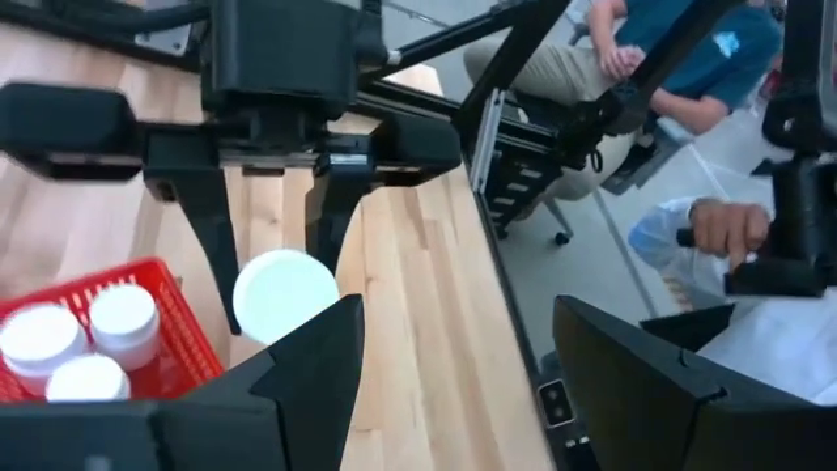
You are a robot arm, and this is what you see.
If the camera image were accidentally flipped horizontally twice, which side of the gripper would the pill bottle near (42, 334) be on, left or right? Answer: left
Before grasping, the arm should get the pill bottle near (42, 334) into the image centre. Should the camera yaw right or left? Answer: left
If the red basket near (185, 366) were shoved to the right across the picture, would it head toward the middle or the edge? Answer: the middle
